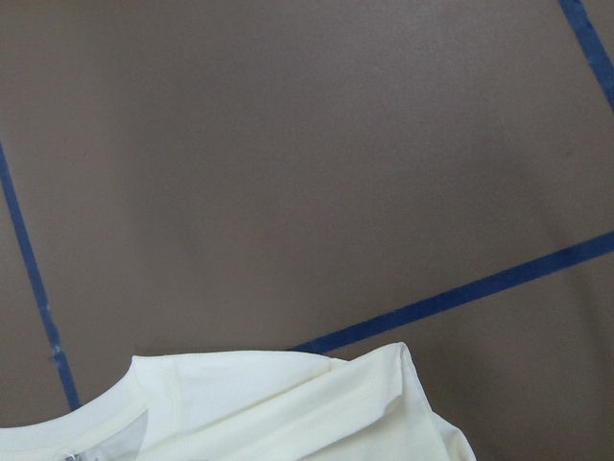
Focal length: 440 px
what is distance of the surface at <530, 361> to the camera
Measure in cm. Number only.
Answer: 24.5
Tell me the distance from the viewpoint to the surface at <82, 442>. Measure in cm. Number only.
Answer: 30.8
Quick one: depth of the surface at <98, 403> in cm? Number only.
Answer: 30.6
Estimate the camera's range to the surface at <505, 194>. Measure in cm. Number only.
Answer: 25.3
